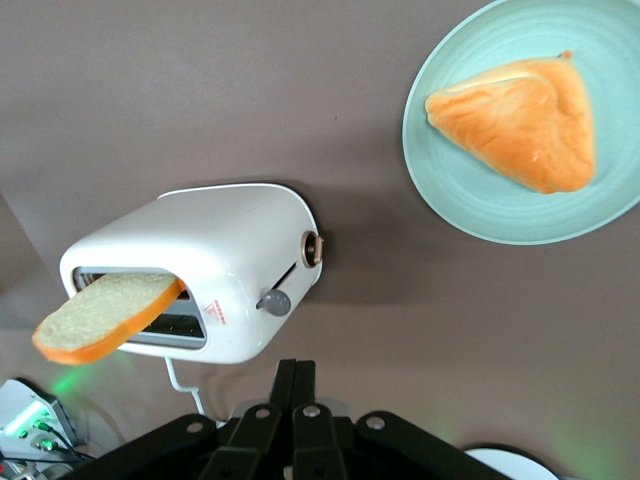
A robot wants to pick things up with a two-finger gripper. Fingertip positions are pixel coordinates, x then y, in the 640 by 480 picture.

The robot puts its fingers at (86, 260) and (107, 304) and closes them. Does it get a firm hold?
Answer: No

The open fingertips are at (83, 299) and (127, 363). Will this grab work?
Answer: Yes

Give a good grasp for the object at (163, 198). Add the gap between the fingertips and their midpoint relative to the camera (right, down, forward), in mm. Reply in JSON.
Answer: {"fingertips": [[53, 299], [113, 359]], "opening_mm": 69, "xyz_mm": [-201, 74, 319]}

